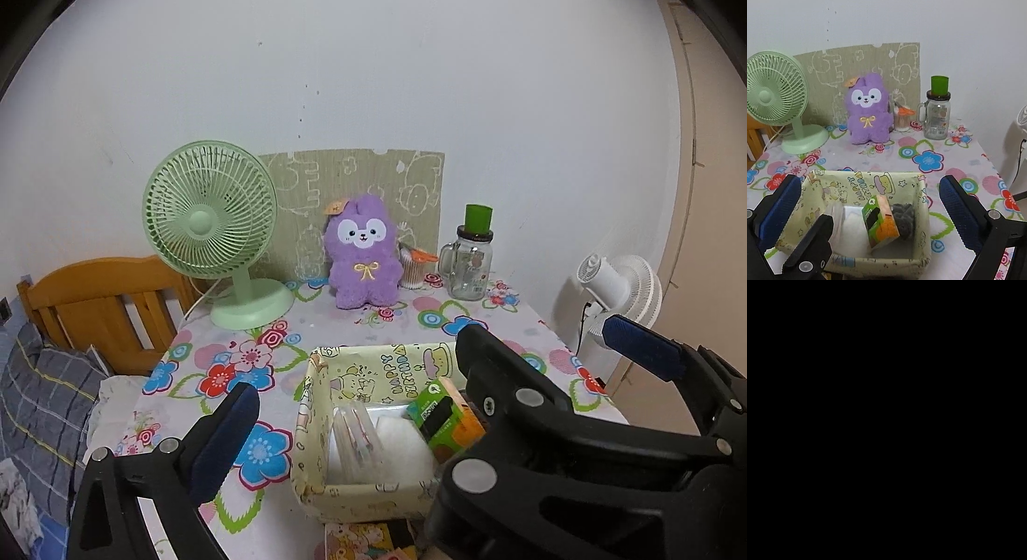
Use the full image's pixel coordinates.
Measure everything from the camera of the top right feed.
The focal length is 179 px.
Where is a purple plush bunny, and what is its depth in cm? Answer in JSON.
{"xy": [868, 111], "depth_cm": 51.5}
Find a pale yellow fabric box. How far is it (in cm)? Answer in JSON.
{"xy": [813, 189], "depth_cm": 28.9}
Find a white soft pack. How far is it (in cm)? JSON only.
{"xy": [854, 224], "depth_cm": 27.0}
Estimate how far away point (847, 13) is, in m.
0.487
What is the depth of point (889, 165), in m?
0.442
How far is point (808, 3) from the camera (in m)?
0.468
